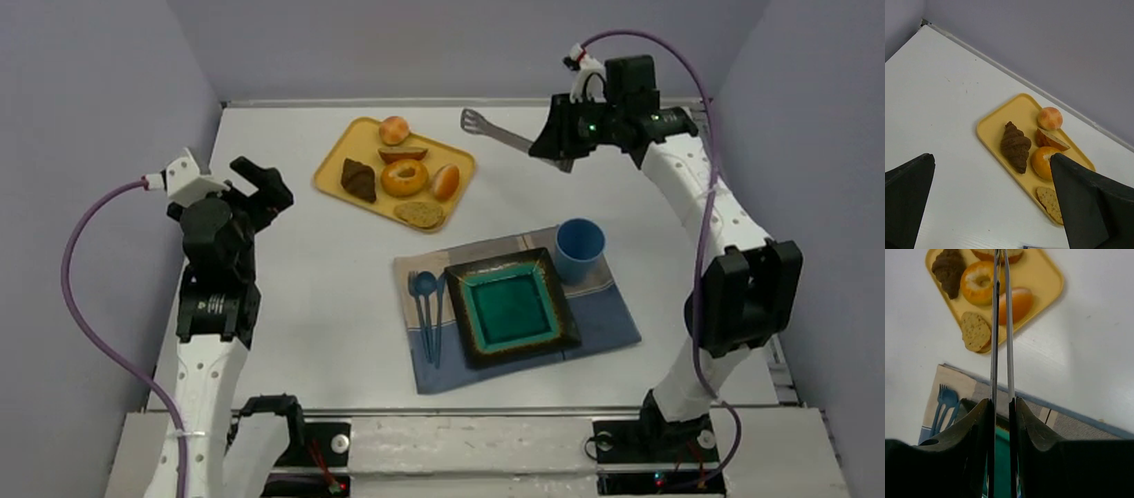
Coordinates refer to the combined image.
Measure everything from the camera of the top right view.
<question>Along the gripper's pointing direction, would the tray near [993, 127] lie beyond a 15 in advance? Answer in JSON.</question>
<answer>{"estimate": false}</answer>
